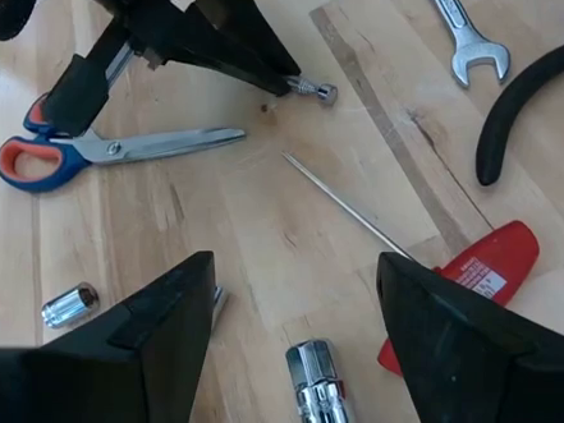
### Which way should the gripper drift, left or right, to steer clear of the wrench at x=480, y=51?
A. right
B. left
B. left

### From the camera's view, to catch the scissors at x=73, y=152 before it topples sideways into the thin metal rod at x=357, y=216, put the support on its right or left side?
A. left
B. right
B. right

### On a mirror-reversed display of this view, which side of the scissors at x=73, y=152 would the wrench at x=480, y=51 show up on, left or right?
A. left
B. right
A. left

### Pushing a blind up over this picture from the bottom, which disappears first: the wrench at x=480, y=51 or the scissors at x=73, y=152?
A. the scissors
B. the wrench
A. the scissors

